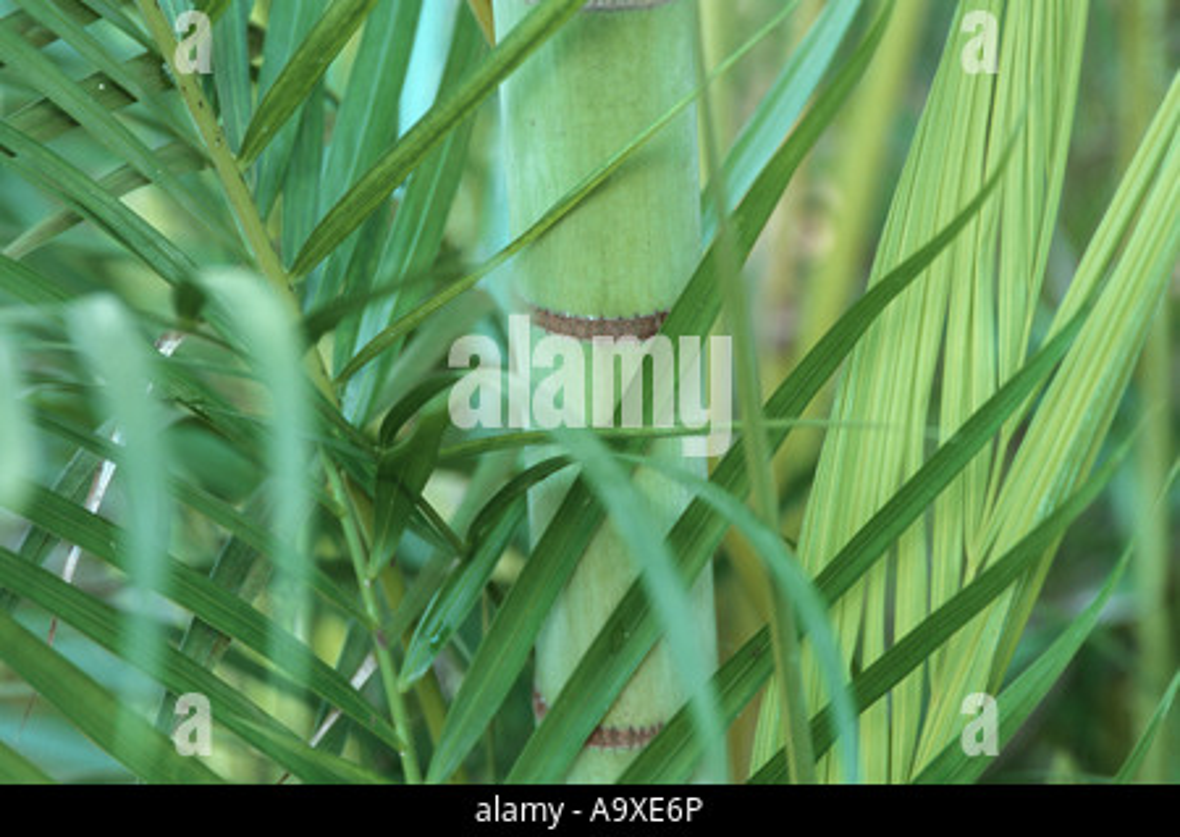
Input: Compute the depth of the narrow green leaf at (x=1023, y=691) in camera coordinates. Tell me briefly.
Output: The narrow green leaf at (x=1023, y=691) sits about 70.5 centimetres away.
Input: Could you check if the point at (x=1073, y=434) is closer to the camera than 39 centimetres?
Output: No.
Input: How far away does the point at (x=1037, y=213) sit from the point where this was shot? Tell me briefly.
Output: Maybe 74.7 centimetres.
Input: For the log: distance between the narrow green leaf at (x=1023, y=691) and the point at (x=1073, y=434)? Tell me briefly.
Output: I get 9.2 centimetres.
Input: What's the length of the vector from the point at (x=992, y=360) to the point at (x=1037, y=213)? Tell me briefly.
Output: Straight line: 5.6 centimetres.
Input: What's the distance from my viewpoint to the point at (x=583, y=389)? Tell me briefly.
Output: It's about 70.0 centimetres away.
